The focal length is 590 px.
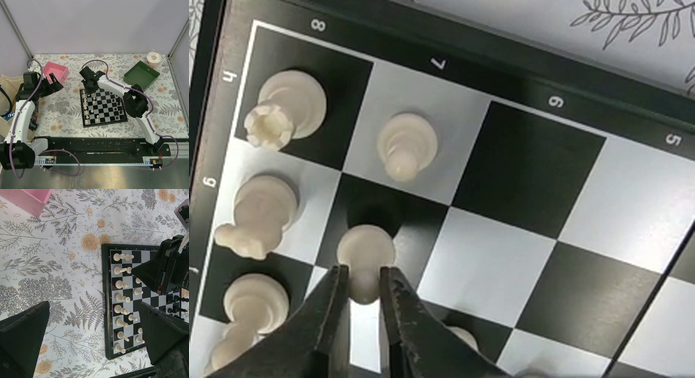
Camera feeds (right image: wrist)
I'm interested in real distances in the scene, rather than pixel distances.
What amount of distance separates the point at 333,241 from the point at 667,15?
0.359ft

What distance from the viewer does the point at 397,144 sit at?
5.71 inches

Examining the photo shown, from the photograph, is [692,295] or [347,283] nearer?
[347,283]

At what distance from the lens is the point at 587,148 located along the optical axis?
0.159m

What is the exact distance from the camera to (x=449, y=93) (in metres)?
0.153

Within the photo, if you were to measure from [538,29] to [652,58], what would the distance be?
32 mm

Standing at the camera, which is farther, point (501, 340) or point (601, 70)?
point (501, 340)

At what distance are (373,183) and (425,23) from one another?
0.045 m

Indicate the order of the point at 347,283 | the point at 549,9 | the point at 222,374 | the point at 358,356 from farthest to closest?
the point at 358,356 > the point at 549,9 > the point at 347,283 > the point at 222,374

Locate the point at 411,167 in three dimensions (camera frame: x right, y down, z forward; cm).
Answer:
(-0.7, -0.5, 13.7)

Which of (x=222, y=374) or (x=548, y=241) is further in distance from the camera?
(x=548, y=241)

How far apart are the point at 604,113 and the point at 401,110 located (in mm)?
52

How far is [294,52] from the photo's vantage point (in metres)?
0.149

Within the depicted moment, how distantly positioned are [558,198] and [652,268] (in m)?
0.035

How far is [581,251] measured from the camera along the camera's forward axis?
0.169 meters

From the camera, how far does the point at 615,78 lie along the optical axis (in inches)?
6.05

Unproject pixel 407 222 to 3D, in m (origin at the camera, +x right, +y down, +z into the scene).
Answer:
(-0.010, 0.010, 0.166)

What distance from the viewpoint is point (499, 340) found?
0.181 meters

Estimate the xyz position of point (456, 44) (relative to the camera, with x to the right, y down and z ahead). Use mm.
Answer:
(3, -36, 149)

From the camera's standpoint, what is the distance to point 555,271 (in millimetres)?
172

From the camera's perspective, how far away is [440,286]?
0.174m

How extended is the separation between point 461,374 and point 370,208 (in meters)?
0.090

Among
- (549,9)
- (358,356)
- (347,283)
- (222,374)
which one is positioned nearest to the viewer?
(222,374)
